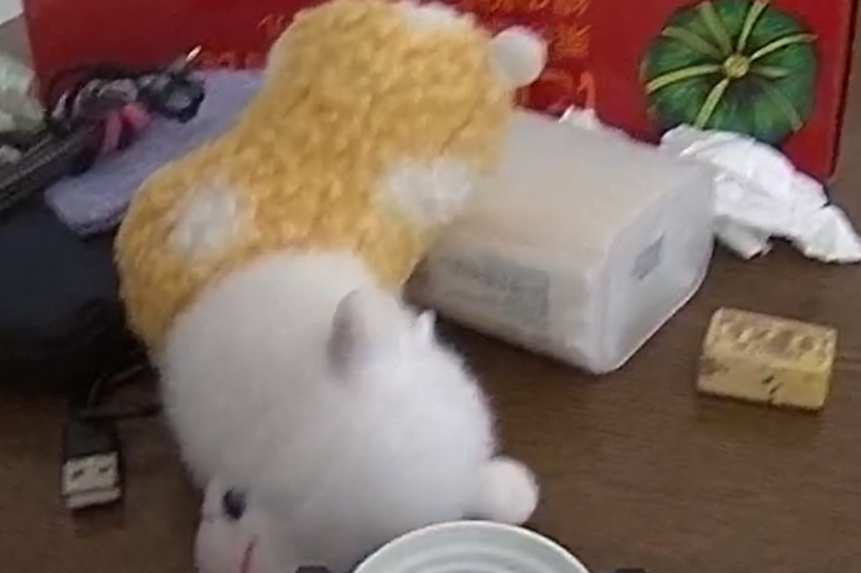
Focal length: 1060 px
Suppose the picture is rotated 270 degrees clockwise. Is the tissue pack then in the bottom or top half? top
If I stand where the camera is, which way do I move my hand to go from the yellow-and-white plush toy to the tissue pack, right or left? right
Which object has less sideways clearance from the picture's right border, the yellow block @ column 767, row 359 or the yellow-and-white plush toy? the yellow block
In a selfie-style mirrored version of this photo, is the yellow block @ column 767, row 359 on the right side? no
